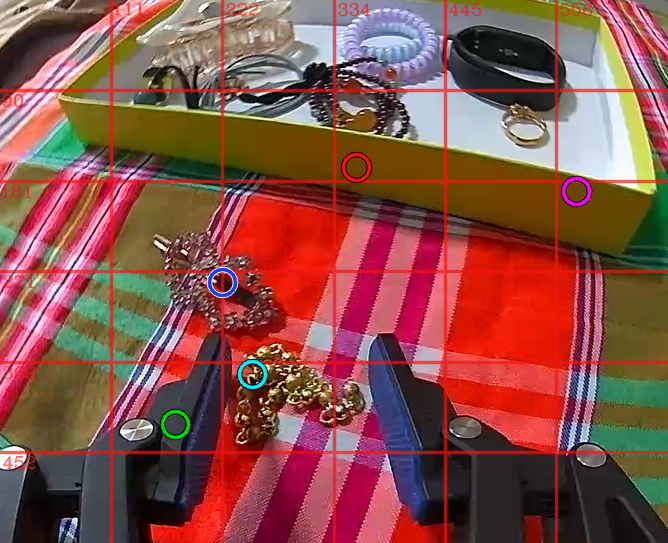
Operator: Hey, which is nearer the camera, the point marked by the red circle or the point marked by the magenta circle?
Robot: point marked by the magenta circle
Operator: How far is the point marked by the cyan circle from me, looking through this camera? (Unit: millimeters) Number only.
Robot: 128
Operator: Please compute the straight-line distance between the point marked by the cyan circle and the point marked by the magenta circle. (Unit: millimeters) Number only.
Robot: 116
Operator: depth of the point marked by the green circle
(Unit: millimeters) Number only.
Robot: 81
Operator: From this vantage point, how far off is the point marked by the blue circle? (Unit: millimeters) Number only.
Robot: 139
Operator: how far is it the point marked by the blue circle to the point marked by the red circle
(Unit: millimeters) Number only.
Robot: 61
